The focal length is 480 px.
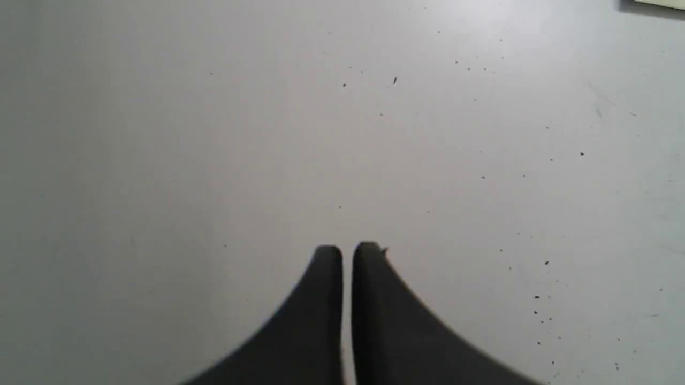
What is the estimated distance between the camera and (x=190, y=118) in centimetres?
28.0

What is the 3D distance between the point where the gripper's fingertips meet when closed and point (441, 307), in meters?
0.156

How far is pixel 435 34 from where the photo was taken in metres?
0.277

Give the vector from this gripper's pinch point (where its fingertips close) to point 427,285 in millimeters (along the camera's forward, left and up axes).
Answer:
(143, -44, -29)

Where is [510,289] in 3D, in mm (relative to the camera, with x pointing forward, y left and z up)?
(260, -90, -62)

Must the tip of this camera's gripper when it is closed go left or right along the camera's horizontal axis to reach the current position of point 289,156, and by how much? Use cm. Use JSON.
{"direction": "left", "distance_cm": 3.2}

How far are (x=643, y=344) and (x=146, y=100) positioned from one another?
0.304 metres

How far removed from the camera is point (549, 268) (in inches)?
10.25

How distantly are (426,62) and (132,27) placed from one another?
0.572 ft

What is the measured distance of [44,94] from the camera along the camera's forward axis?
0.286 meters

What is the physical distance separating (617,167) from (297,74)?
0.184 meters

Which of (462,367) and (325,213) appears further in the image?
(325,213)

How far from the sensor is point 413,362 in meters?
0.067

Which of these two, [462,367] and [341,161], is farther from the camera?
[341,161]

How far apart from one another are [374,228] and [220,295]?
93mm

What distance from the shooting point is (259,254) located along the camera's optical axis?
0.882 feet

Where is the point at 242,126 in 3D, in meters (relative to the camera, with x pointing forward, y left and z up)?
(0.278, 0.058, 0.027)

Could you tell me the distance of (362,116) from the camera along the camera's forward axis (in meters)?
0.275

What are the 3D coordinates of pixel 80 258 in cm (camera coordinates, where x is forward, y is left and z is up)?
(27.3, 14.8, -4.8)

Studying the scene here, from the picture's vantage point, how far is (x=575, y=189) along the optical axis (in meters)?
0.264

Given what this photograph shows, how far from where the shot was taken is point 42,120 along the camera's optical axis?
284mm

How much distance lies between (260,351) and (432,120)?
0.219 meters

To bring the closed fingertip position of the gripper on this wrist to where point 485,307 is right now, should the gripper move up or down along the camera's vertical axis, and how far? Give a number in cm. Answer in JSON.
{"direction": "down", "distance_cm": 4.0}

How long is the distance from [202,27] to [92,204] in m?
0.120

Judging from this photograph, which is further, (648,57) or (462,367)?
(648,57)
